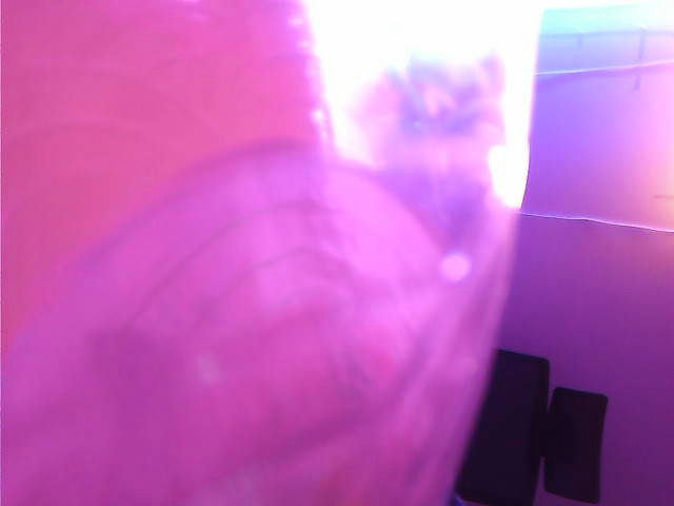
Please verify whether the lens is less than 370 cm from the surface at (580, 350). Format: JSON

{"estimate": true}

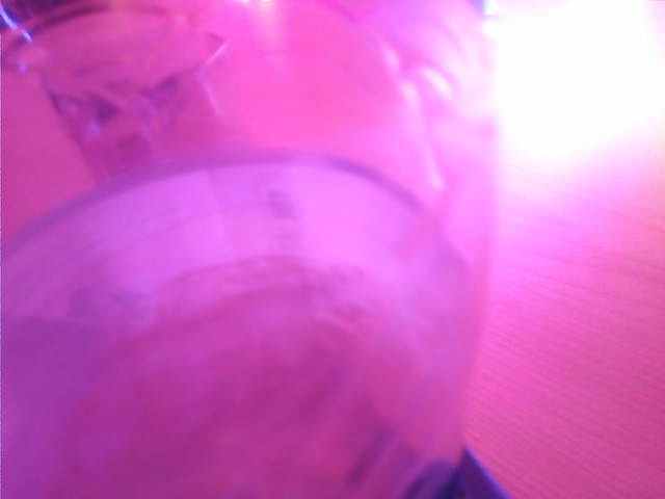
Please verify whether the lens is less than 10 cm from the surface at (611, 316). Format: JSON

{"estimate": false}

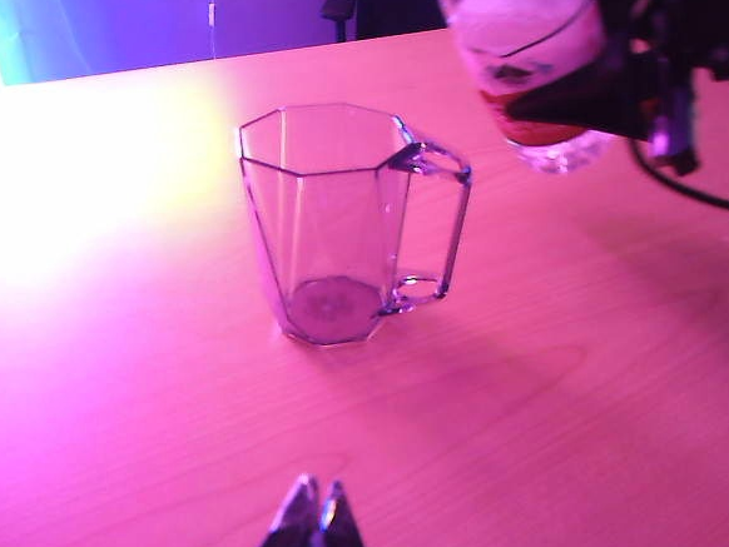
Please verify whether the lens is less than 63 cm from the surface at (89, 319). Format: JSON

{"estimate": true}

